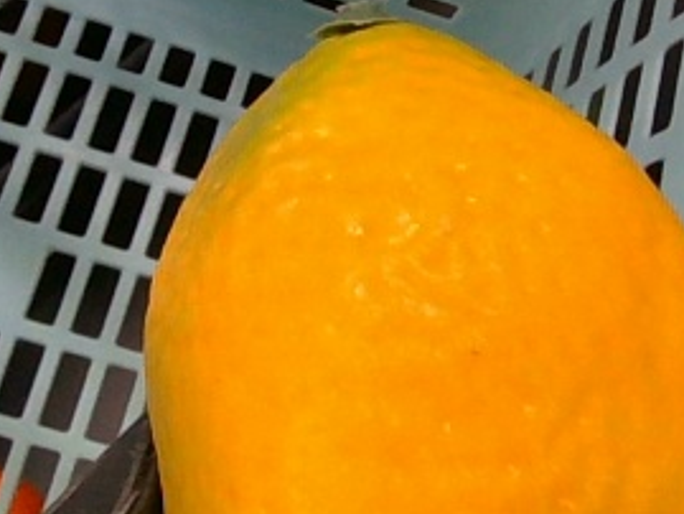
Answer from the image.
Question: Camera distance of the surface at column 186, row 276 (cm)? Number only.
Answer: 7.9

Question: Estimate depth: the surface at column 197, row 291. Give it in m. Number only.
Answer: 0.077

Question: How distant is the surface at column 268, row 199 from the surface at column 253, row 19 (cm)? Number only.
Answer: 26.0

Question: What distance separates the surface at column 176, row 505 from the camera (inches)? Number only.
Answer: 3.0

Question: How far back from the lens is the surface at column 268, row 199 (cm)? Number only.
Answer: 7.7

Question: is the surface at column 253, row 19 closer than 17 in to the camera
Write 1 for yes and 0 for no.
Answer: 1

